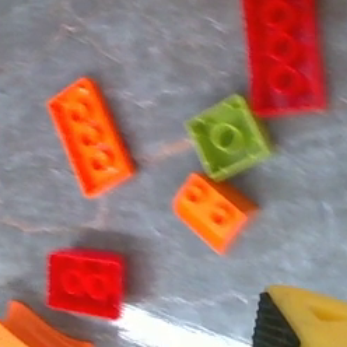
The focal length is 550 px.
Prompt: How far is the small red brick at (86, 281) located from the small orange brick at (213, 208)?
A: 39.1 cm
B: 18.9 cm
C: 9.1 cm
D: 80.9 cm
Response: C

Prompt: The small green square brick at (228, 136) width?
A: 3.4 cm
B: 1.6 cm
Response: A

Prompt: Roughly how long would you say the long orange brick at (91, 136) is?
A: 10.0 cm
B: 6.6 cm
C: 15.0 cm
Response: B

